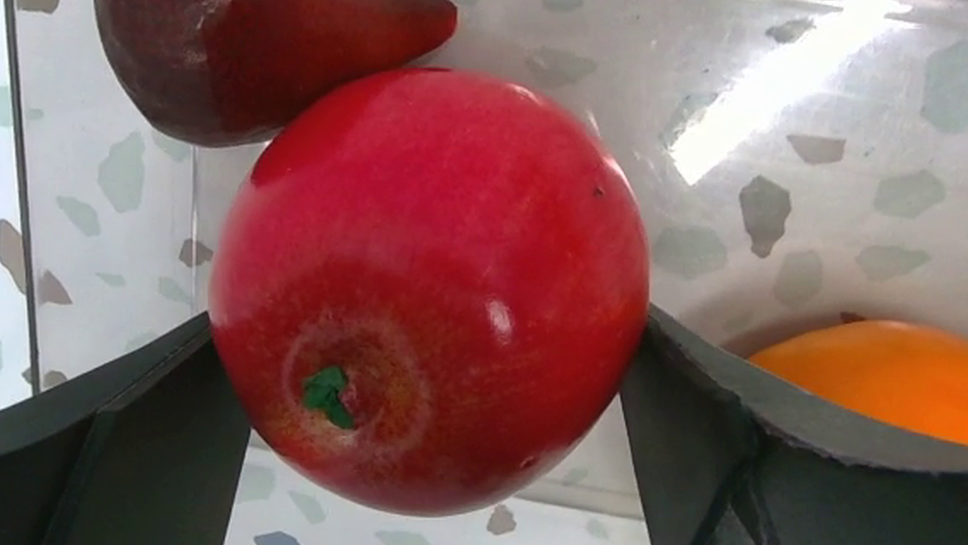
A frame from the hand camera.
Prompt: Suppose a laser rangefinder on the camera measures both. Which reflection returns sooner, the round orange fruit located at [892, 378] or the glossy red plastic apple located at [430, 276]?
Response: the glossy red plastic apple

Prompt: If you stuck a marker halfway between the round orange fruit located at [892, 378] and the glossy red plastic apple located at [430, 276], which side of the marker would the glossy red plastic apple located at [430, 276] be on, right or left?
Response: left

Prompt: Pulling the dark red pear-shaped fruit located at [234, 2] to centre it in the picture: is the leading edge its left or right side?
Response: right

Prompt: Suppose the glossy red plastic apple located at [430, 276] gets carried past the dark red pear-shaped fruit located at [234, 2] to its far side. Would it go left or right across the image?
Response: left

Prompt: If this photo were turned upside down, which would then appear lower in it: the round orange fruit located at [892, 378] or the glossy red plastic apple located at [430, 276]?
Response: the glossy red plastic apple

